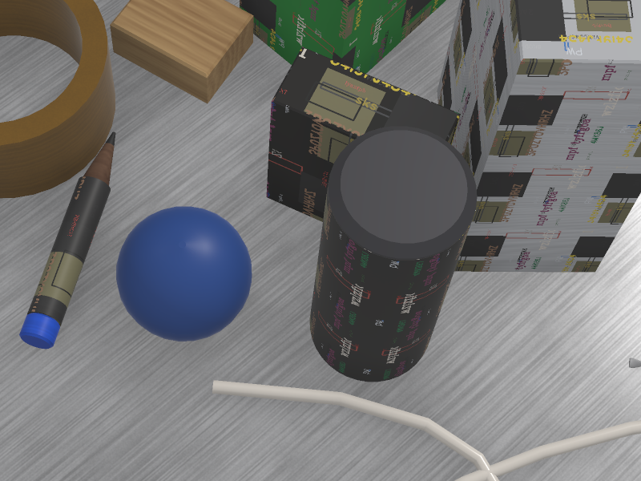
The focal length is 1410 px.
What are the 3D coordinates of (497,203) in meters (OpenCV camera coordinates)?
(0.072, -0.015, 0.569)

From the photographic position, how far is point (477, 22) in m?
0.560

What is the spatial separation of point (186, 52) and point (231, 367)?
0.147 meters

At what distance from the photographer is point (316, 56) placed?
1.881 ft

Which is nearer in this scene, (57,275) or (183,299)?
(183,299)

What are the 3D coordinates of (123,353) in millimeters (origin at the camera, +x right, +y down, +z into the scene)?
(-84, 48, 605)

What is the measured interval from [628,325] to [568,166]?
113mm

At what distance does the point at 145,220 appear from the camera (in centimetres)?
58.3

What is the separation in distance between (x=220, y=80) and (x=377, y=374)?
163 millimetres

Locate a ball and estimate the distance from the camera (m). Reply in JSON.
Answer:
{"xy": [183, 273], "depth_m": 0.563}

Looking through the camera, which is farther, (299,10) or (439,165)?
(299,10)

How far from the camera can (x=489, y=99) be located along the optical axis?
531 millimetres

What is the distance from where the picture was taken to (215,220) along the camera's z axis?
0.580 meters

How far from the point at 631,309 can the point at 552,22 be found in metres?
0.190

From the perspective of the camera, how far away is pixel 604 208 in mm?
576

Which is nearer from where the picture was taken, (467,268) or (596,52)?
(596,52)

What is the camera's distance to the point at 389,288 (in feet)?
1.676

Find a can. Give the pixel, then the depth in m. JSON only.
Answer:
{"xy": [389, 249], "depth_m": 0.487}

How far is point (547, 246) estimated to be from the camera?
1.993ft
